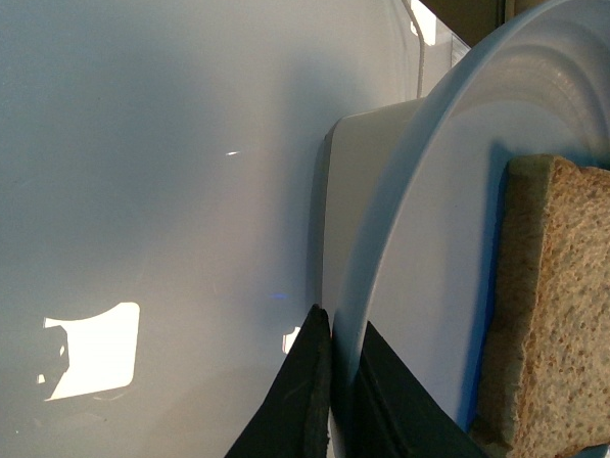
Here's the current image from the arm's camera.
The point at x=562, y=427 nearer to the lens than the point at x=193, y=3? Yes
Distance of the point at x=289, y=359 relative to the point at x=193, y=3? The point at x=193, y=3 and the point at x=289, y=359 sit about 36.3 centimetres from each other.
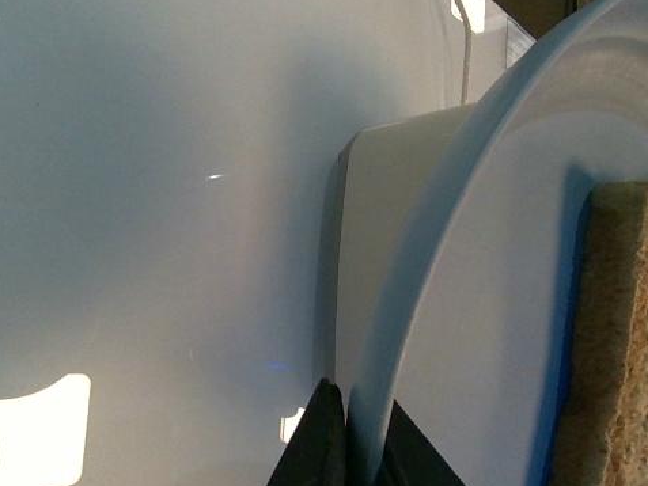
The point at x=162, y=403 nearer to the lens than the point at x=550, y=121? No
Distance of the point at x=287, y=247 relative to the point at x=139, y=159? The point at x=139, y=159 and the point at x=287, y=247 sit about 13.1 centimetres from each other.
